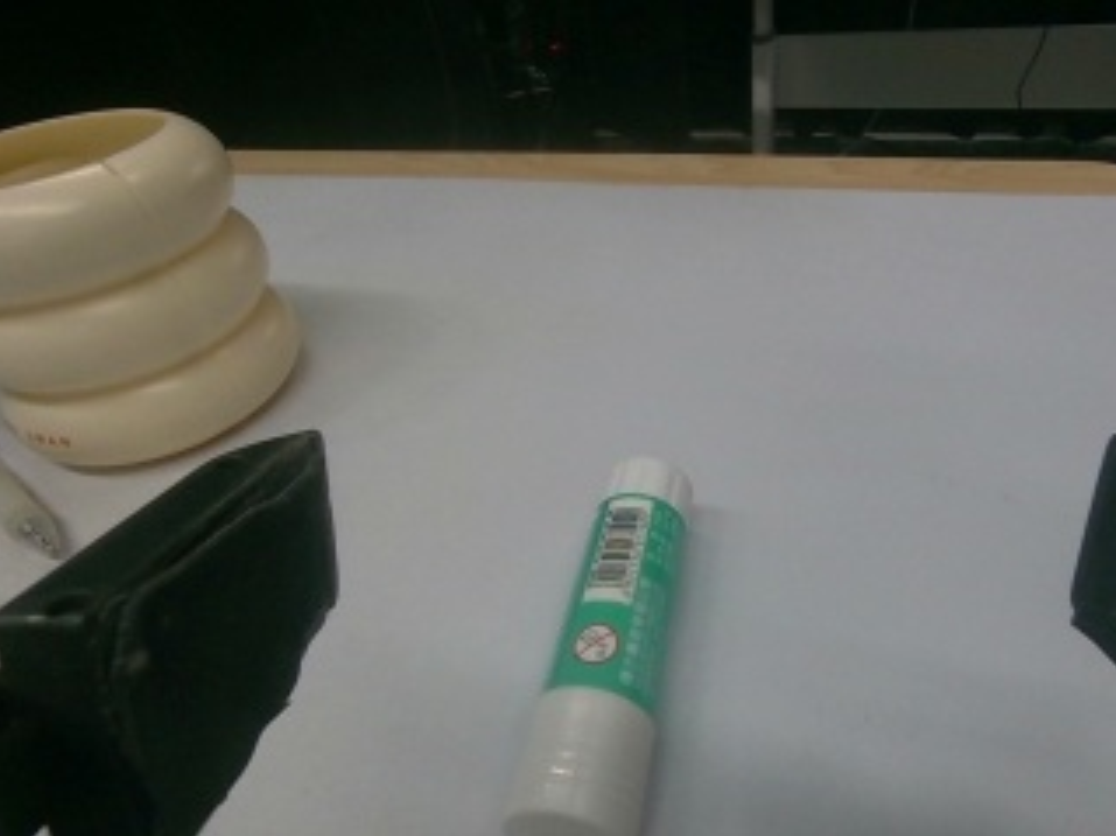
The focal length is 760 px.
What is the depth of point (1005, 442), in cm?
23.1
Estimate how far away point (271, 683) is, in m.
0.071
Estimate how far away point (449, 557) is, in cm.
21.9
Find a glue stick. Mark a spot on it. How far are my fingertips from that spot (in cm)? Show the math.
Where the fingertips would meet: at (685, 463), depth ≈ 11.2 cm
Glue stick: at (585, 753), depth ≈ 14.3 cm
Ahead = object depth − fingertip depth = 14.3 − 11.2 = 3.1 cm
Right of the fingertips ≈ -1.6 cm
Down from the fingertips ≈ 5.7 cm
Straight-line distance = √(ahead² + right² + down²) = √(3.1² + (-1.6)² + 5.7²) = 6.7 cm
